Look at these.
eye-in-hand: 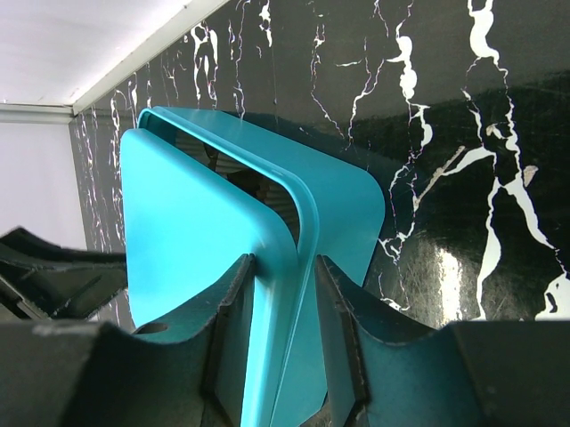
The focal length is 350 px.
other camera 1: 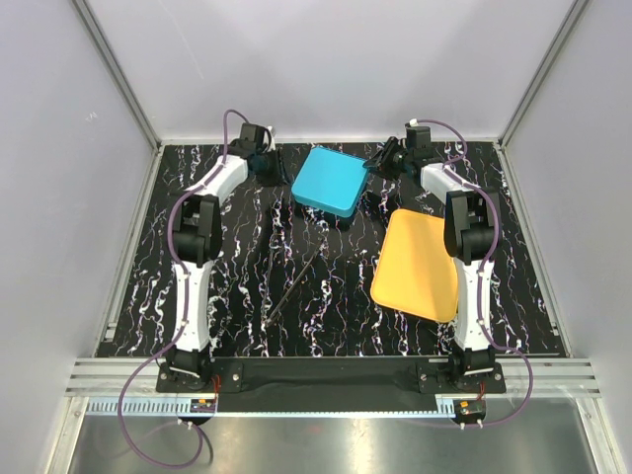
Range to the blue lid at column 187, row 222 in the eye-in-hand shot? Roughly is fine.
about 8 inches
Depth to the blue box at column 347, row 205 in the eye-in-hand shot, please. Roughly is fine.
about 6 inches
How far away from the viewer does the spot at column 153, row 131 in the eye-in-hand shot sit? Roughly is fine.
about 10 inches
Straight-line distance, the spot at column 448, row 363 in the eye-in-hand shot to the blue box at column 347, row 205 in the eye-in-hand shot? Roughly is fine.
about 5 inches
